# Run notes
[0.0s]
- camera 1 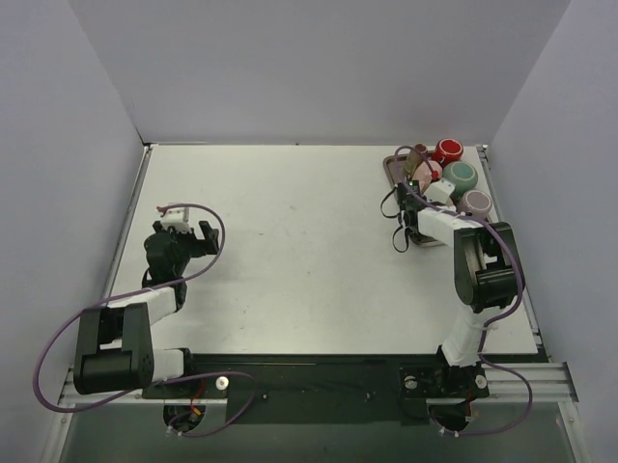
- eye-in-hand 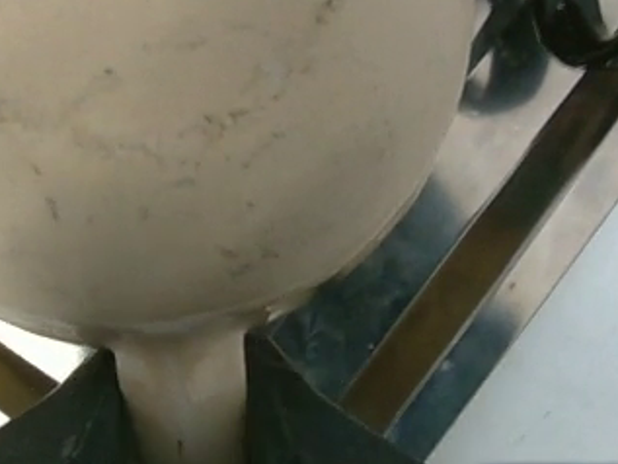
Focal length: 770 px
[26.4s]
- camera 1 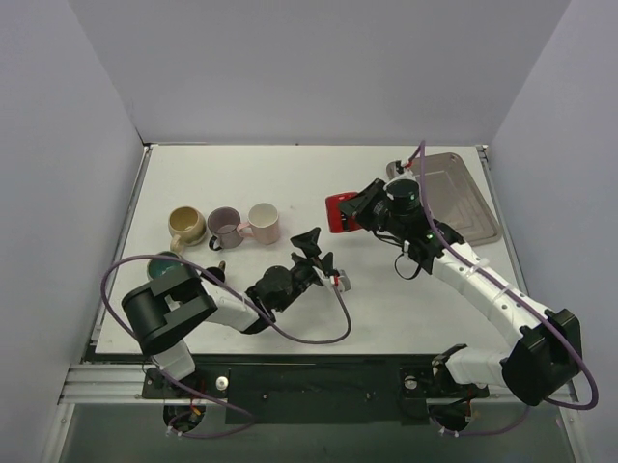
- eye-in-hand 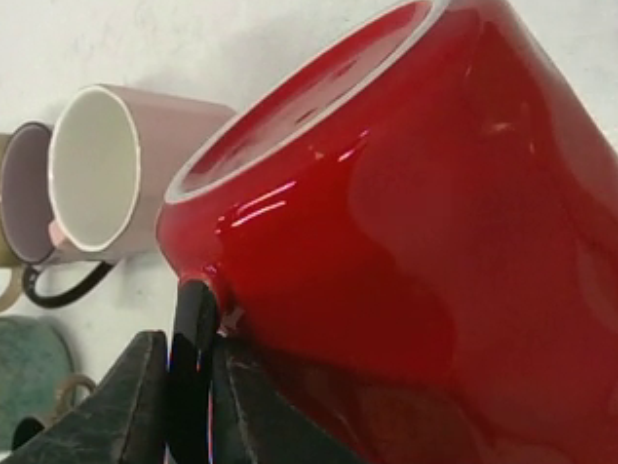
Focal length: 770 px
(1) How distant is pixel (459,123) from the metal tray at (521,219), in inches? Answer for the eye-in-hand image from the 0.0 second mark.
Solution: approximately 1.0in
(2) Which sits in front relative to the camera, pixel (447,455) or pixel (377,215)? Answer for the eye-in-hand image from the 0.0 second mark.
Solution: pixel (377,215)
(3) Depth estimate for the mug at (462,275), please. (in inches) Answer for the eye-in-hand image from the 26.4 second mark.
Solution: approximately 5.0in
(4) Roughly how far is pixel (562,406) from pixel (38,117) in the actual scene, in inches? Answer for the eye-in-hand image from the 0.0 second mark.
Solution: approximately 5.8in
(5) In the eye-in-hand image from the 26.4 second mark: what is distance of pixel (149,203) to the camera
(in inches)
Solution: approximately 14.0in
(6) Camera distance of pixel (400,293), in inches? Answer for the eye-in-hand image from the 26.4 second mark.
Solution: approximately 5.0in
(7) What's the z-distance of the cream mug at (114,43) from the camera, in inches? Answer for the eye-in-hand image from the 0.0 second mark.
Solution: approximately 3.5in
